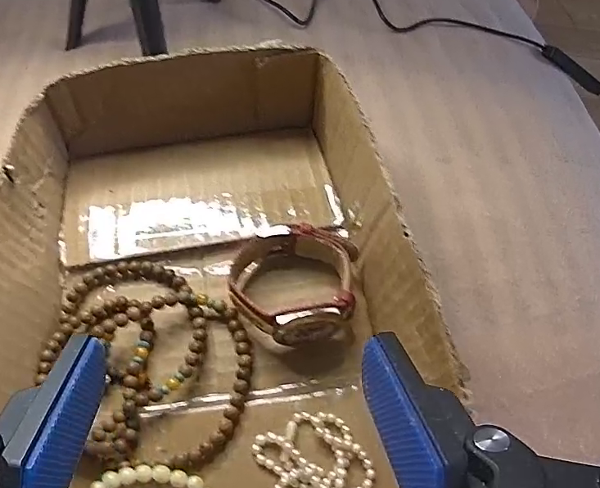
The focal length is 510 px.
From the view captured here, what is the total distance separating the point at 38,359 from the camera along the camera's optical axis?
0.671ft

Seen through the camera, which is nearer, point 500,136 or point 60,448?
point 60,448

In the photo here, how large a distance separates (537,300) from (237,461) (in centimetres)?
17.9

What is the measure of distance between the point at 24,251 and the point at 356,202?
16.6 cm

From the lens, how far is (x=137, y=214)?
0.27m

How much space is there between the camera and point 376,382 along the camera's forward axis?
0.11 metres

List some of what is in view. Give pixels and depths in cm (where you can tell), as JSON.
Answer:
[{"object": "pearl strand", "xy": [317, 472]}, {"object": "cardboard box", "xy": [409, 260], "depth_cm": 20.5}, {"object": "watch", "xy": [296, 293]}]

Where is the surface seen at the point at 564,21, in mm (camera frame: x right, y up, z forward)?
(628, 491, 966)

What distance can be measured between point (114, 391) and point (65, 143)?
15.3 cm

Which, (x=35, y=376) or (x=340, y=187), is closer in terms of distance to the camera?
(x=35, y=376)

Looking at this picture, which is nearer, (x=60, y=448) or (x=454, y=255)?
(x=60, y=448)

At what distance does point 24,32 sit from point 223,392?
36.1 cm

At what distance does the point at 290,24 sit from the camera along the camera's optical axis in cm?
37.3

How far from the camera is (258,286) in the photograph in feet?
0.83

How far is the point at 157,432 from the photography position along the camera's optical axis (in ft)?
0.69

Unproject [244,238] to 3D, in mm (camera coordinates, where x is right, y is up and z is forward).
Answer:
(-29, 3, 264)

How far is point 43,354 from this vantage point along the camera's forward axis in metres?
0.21

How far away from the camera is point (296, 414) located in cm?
21.6
